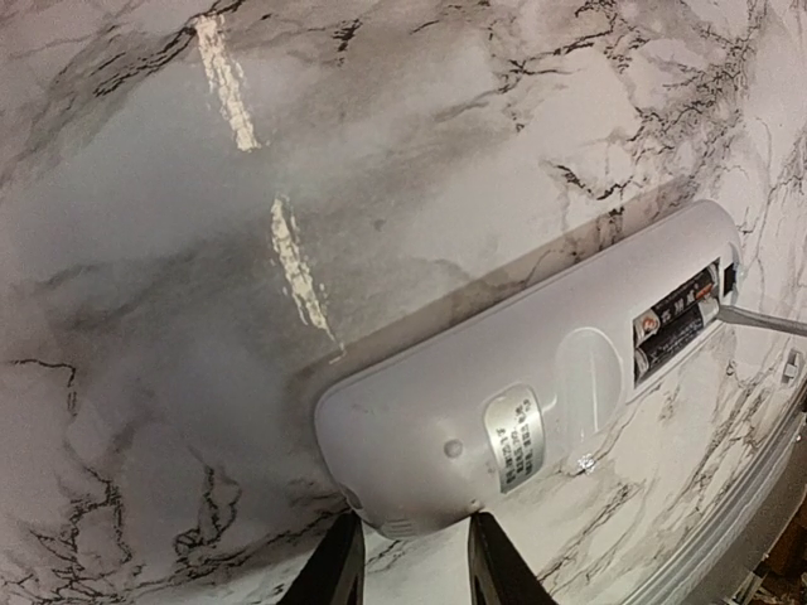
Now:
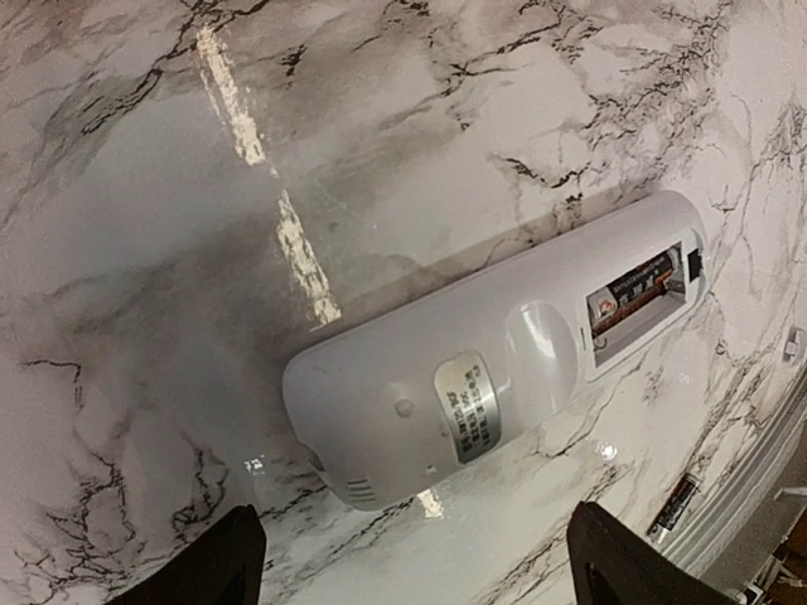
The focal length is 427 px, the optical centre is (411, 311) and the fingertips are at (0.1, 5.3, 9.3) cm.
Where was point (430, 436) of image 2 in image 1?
[477, 474]
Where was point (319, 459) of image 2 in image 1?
[357, 498]
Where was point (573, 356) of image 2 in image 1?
[617, 380]
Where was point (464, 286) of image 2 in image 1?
[515, 307]
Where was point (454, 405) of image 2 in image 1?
[503, 441]
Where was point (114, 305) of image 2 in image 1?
[119, 299]
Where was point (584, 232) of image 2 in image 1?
[629, 249]
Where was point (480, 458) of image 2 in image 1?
[518, 486]
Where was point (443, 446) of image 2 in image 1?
[488, 482]
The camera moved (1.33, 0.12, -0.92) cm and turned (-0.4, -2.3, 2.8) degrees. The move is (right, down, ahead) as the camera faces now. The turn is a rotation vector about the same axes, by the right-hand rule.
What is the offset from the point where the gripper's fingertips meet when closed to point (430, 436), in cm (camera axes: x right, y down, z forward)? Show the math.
Match in image 1: (477, 474)
Lens distortion: small
Corrected for the turn = (477, 474) rotated by (0.4, 2.3, -2.8) degrees = (502, 468)
Parallax in x = 502 - 430 = 72 px
Pixels from centre = 502 - 411 = 91 px
Depth = (focal length × move right - pixels from centre × move ahead) / parallax = (427 × 1.33 - 91 × (-0.92)) / 72 = (567.91 - (-83.72)) / 72 = 651.63 / 72 = 9.1 cm
Right of the camera = (x - centre x) × depth / focal length = (430 - 411) × 9.1 / 427 = 0.4 cm
Down from the camera = (y - centre y) × depth / focal length = (436 - 311) × 9.1 / 427 = 2.7 cm
Offset = (right, down, depth) - fingertips = (0.4, 2.7, 9.1) - (0.1, 5.3, 9.3) = (0.3, -2.6, -0.2) cm
Is that point where the fingertips would close? no
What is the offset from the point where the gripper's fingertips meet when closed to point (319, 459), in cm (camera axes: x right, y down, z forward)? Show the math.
Match in image 1: (357, 498)
Lens distortion: small
Corrected for the turn = (357, 498) rotated by (0.4, 2.3, -2.8) degrees = (384, 496)
Parallax in x = 384 - 319 = 65 px
Pixels from centre = 384 - 411 = -27 px
Depth = (focal length × move right - pixels from centre × move ahead) / parallax = (427 × 1.33 - (-27) × (-0.92)) / 65 = (567.91 - 24.84) / 65 = 543.07 / 65 = 8.4 cm
Right of the camera ≈ -1.9 cm
Down from the camera ≈ 3.1 cm
Offset = (right, down, depth) - fingertips = (-1.9, 3.1, 8.4) - (0.1, 5.3, 9.3) = (-2.0, -2.2, -0.9) cm
Is that point where the fingertips would close? no
